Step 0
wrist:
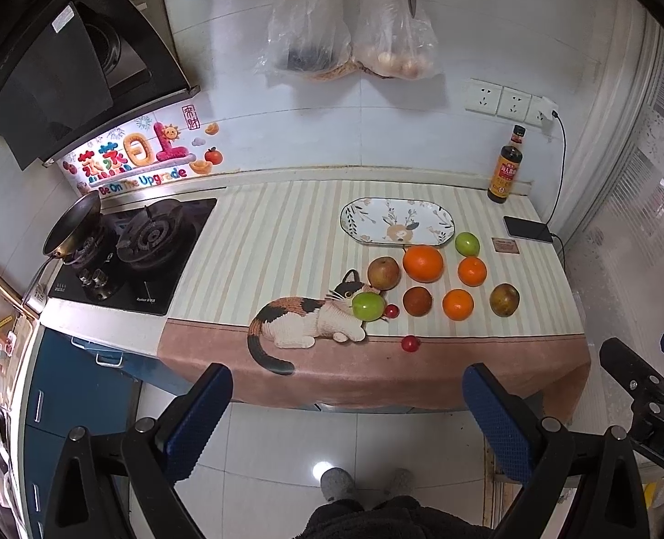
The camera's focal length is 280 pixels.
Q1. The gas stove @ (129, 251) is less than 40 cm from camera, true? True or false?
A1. False

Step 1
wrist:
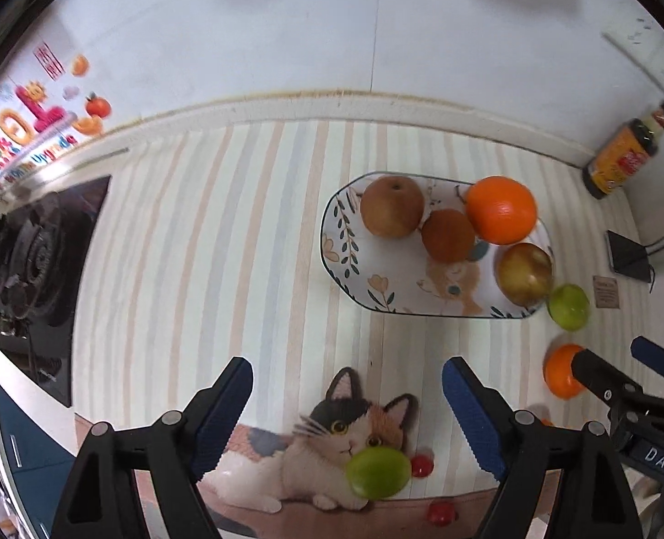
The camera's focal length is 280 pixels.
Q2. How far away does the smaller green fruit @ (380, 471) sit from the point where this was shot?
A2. 19 cm

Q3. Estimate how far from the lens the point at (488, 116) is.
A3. 31 cm

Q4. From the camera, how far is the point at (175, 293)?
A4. 30 cm

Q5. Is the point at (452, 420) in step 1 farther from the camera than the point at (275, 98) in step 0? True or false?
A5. False

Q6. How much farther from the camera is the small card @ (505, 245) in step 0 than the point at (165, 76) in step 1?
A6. 35 cm

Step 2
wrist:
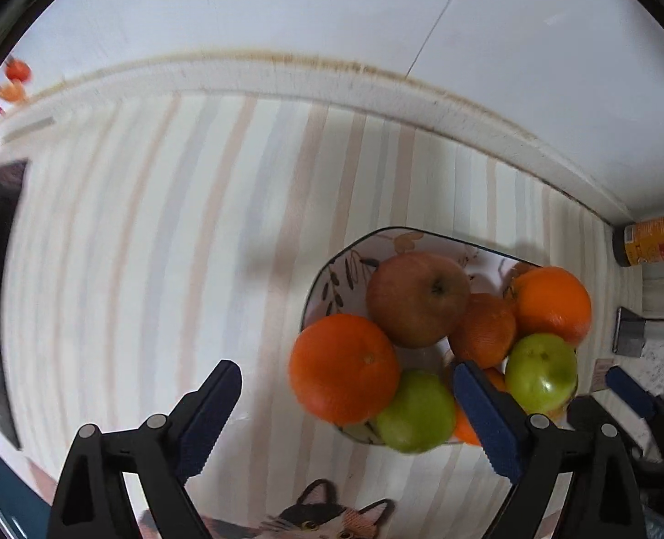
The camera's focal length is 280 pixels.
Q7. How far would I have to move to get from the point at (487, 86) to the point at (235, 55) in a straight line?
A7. 21 cm

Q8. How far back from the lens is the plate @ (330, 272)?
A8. 18 cm

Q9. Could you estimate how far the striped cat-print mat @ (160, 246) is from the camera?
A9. 19 cm

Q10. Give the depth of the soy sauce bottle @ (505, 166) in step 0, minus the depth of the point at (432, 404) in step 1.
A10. 37 cm

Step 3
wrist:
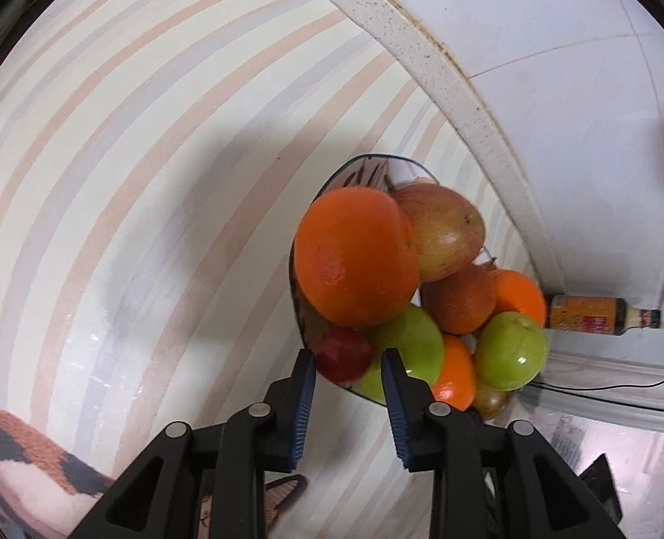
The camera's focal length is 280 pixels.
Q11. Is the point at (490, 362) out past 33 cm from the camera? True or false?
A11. False

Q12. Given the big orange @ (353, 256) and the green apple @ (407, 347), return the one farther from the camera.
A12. The green apple

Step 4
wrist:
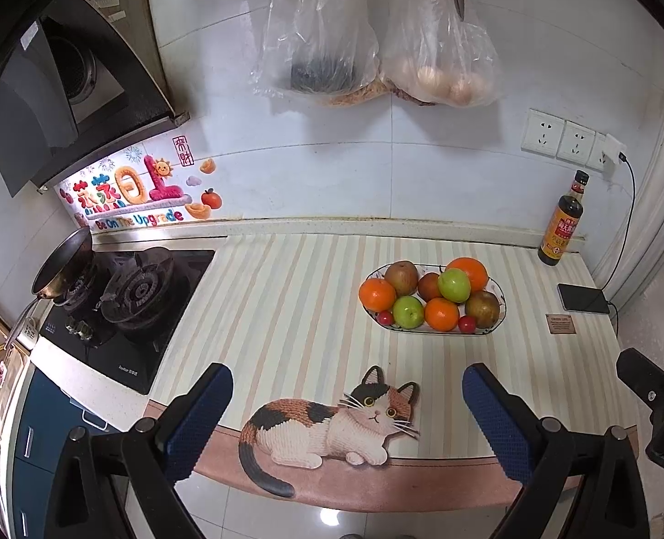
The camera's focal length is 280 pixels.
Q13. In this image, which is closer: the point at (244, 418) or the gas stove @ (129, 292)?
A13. The point at (244, 418)

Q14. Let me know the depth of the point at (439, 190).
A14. 55 cm

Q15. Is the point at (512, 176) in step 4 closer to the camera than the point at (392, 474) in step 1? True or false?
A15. False

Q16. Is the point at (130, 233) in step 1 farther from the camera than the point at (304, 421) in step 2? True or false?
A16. True

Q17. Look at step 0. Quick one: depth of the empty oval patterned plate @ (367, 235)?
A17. 66 cm

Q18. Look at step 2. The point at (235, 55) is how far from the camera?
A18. 17 cm

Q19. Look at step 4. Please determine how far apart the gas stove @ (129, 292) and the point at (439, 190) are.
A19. 80 cm

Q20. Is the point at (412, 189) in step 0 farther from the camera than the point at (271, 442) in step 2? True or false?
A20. True

